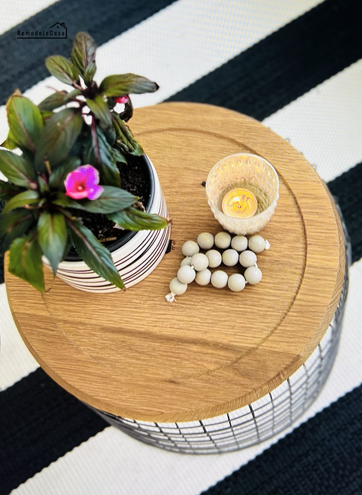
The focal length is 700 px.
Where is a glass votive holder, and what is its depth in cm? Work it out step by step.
Position in the image: (245, 192)
Opposite edges: (242, 234), (243, 153)
Size in the image = sqrt((243 - 242)^2 + (234 - 153)^2) = 81 px
True size ≈ 9.0 cm
Depth = focal length * true size / size in the image = 700 * 9.0 / 81 = 77.8 cm
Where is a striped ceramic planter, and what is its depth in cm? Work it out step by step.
Position in the image: (126, 250)
Opposite edges: (86, 290), (166, 207)
Size in the image = sqrt((166 - 86)^2 + (290 - 207)^2) = 115 px
True size ≈ 11.9 cm
Depth = focal length * true size / size in the image = 700 * 11.9 / 115 = 72.4 cm
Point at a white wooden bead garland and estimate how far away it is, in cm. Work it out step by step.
Position in the image: (215, 258)
Opposite edges: (171, 281), (269, 247)
Size in the image = sqrt((269 - 171)^2 + (281 - 247)^2) = 104 px
True size ≈ 11.3 cm
Depth = focal length * true size / size in the image = 700 * 11.3 / 104 = 76.1 cm
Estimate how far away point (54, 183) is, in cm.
62.1
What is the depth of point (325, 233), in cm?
78.3
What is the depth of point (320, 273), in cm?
76.4
